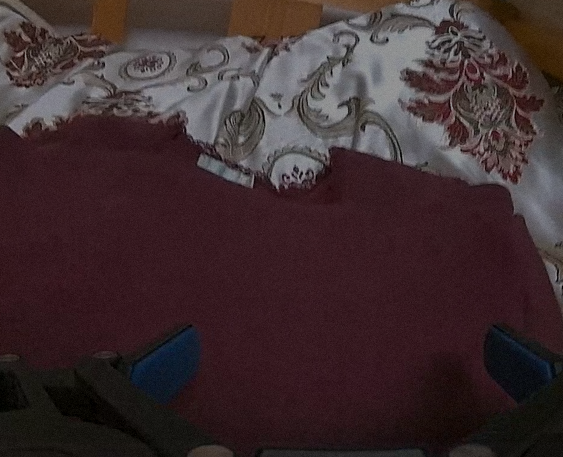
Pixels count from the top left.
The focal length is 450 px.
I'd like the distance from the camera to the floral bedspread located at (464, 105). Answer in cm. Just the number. 37.6
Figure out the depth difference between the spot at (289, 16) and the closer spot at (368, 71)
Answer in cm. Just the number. 14.1
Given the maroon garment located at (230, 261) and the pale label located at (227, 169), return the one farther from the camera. pale label
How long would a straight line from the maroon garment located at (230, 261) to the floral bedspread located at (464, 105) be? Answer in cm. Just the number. 26.8
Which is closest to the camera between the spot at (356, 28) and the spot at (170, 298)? spot at (170, 298)
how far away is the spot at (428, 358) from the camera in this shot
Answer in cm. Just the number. 19.2
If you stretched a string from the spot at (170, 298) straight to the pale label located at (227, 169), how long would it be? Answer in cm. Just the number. 12.8
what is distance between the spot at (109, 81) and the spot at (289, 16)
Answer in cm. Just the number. 25.3
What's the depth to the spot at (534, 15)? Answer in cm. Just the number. 50.2
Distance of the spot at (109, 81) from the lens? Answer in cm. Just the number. 45.3
